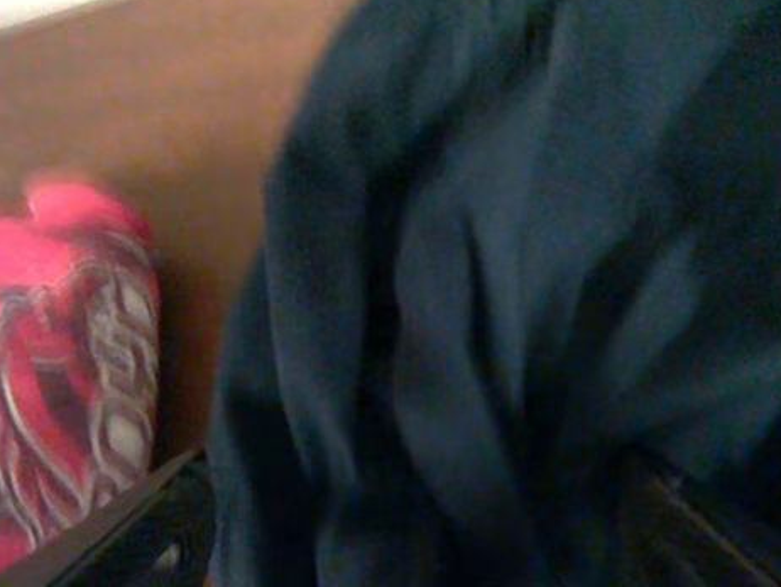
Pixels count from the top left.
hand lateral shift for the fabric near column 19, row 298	5 inches left.
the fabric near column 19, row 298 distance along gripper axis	3 inches.
